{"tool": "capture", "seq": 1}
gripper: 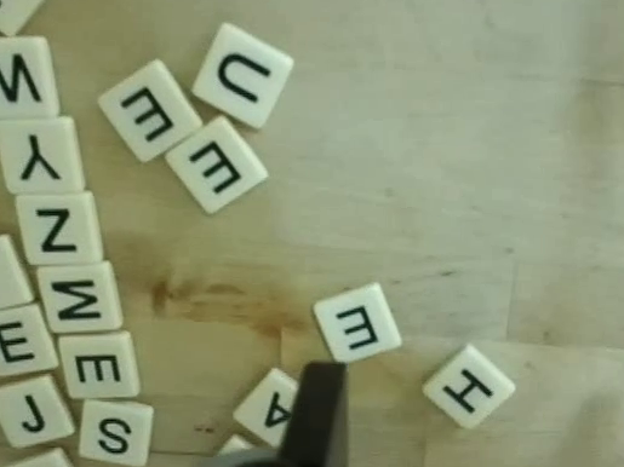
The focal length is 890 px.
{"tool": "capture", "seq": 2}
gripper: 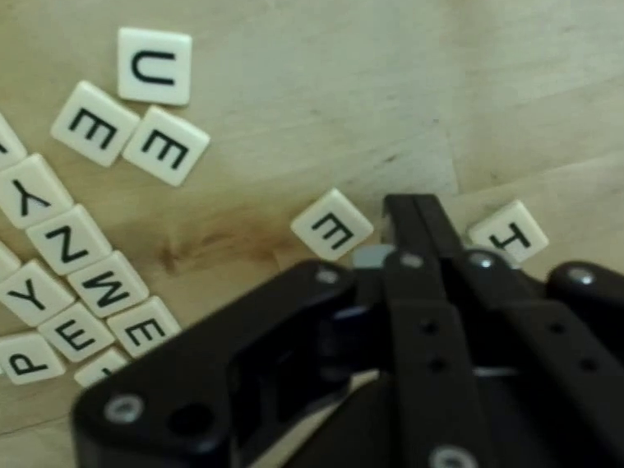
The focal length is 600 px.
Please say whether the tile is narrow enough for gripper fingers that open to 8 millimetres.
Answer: Nope.
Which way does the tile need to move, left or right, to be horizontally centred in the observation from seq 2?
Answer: Right.
